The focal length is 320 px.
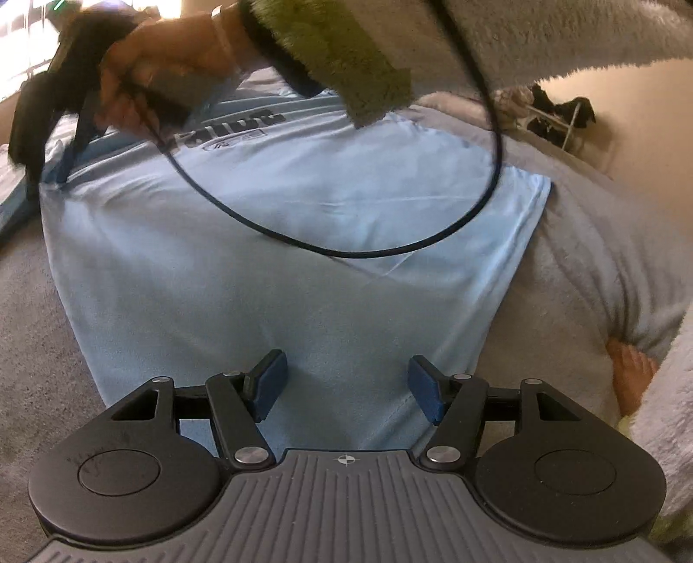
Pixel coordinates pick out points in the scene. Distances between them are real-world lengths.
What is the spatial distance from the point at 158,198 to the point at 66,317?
13.1cm

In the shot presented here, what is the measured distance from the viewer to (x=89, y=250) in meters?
0.19

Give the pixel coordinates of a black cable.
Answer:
(431, 241)

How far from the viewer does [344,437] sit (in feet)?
0.45

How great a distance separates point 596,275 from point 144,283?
381 mm

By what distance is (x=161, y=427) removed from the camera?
67 millimetres

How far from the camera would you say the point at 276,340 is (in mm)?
166

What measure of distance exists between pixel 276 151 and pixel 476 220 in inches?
8.31

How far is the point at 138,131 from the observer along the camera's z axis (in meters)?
0.17

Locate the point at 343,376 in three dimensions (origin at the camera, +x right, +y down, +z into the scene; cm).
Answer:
(-0.2, 4.4, 15.8)

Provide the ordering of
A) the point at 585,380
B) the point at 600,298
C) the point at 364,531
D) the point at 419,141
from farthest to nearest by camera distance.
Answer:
the point at 419,141 → the point at 600,298 → the point at 585,380 → the point at 364,531

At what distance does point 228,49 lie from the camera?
145 mm

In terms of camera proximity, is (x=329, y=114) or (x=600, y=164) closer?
(x=329, y=114)

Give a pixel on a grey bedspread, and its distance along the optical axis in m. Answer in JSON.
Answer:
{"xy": [584, 243], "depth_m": 0.287}

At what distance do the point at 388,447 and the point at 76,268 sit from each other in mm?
230

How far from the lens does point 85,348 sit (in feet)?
0.45

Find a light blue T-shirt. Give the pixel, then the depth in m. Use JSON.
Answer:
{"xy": [302, 225], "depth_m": 0.232}

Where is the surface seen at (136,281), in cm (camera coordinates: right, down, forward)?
(-13.3, -0.4, 17.5)

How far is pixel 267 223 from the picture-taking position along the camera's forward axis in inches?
9.06

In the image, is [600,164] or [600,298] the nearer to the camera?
[600,298]
